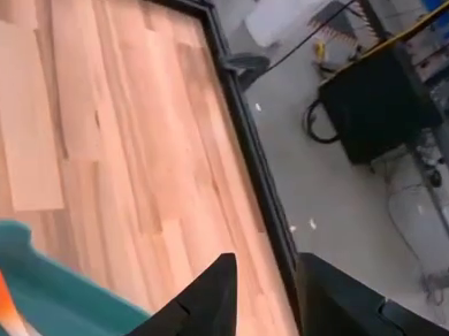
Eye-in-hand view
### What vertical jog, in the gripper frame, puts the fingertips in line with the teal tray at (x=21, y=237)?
down by 2.1 inches

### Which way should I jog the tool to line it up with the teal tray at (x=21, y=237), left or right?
left

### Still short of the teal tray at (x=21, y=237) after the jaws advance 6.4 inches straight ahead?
no

